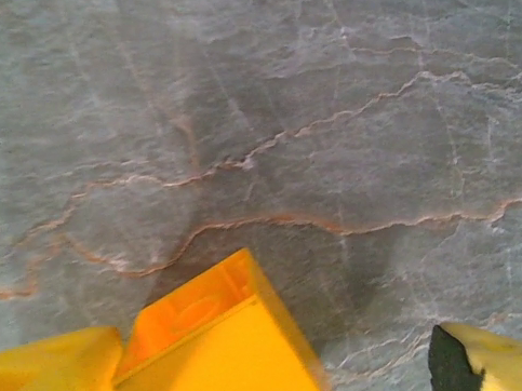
**left/right distance from the fingertips to the yellow lego at x=228, y=373
Measure in inches.**
0.3 inches to the left

